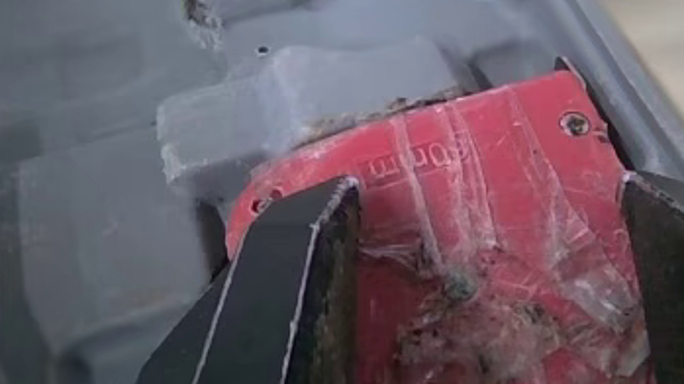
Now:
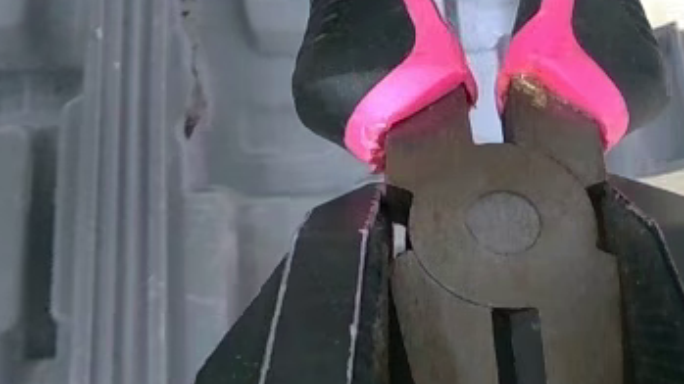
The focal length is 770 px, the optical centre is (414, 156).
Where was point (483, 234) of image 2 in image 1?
moved
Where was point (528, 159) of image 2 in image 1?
moved
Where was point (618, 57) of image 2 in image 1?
moved
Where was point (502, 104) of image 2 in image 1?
moved
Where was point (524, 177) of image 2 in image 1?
moved
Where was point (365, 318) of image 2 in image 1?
on the gripper
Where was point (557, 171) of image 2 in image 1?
moved
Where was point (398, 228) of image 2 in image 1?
on the gripper
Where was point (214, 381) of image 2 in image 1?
on the gripper
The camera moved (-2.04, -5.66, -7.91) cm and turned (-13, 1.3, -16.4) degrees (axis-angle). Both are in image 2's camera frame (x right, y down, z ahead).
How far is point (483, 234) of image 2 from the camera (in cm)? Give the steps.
In image 1: it moved, so can't triangulate
Estimated depth ~ 8.3 cm
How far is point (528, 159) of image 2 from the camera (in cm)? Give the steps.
In image 1: it moved, so can't triangulate
Estimated depth ~ 9.0 cm
